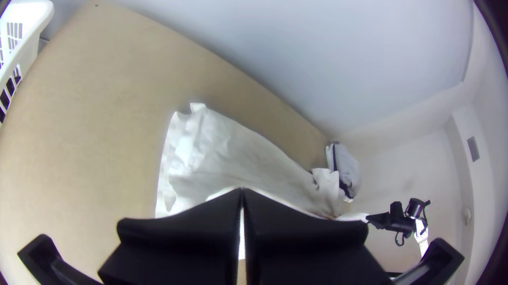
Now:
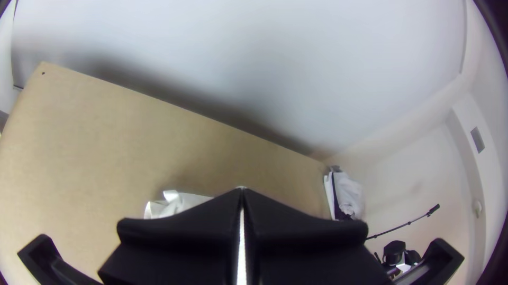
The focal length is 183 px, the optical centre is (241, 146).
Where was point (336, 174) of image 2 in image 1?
[337, 146]
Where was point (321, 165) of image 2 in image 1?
[324, 138]
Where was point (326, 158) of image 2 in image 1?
[328, 136]
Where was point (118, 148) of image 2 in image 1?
[163, 70]
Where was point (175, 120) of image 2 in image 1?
[209, 62]
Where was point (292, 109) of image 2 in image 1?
[302, 82]
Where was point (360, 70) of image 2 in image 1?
[365, 55]
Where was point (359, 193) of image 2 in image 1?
[357, 168]
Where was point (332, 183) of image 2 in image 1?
[332, 153]
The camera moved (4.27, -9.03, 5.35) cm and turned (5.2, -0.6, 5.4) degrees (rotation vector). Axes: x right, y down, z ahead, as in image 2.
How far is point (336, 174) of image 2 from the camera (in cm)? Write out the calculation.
Same point in image 1: (337, 146)
Lens distortion: too large to triangulate
Depth by eye ≈ 65.0 cm
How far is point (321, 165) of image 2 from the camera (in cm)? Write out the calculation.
Same point in image 1: (324, 138)
Lens distortion: too large to triangulate
Depth by eye ≈ 71.6 cm
